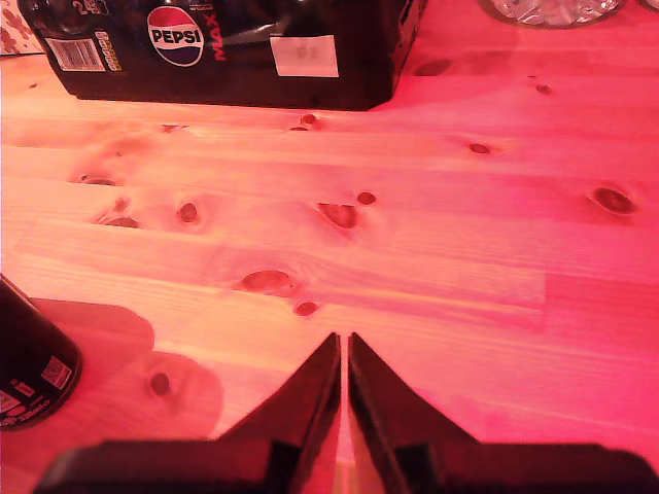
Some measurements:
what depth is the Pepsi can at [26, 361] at About 26.5 centimeters
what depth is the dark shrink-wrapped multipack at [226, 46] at About 44.1 centimeters
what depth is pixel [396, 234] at About 34.8 centimeters
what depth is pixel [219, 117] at About 48.1 centimeters
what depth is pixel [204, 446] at About 5.7 centimeters
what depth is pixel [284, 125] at About 45.8 centimeters
